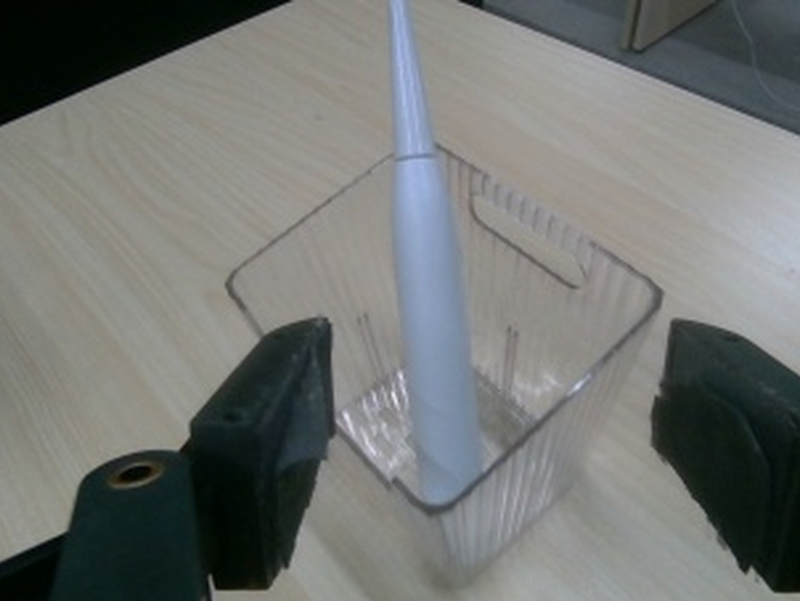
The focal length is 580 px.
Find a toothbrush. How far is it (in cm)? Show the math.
Location: (430, 319)
Endpoints: (395, 255), (458, 248)
Apparent size = √((458 − 395)² + (255 − 248)²) = 63 px
Actual size ≈ 2.1 cm
Depth = focal length × actual size / apparent size = 580 × 2.1 / 63 = 19.3 cm
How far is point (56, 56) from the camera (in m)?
0.55
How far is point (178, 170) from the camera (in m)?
0.40
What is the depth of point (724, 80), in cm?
152.6
